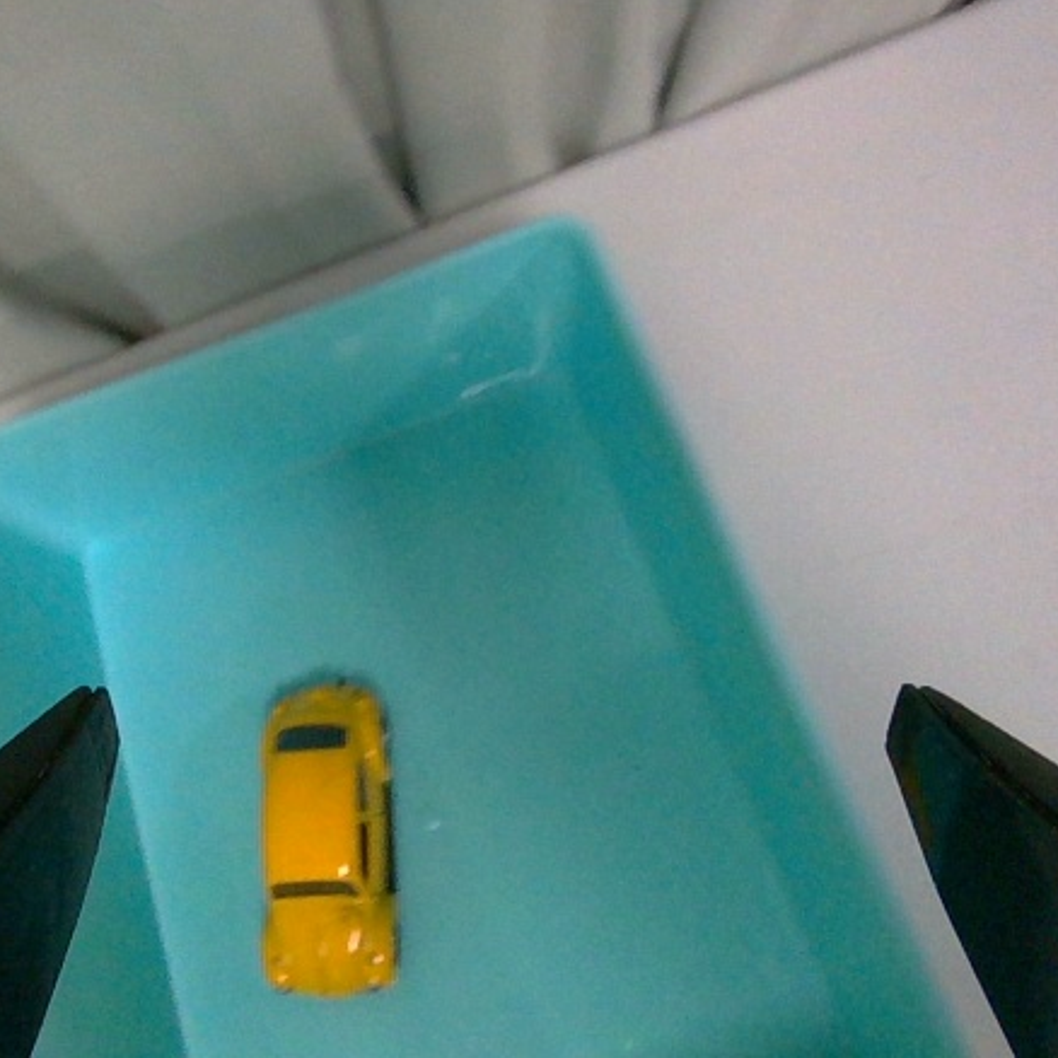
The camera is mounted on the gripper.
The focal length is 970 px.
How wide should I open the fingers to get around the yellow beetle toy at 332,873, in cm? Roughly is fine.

5 cm or so.

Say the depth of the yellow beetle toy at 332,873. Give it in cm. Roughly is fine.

The yellow beetle toy at 332,873 sits about 32 cm away.

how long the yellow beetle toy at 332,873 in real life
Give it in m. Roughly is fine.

It's about 0.10 m long.

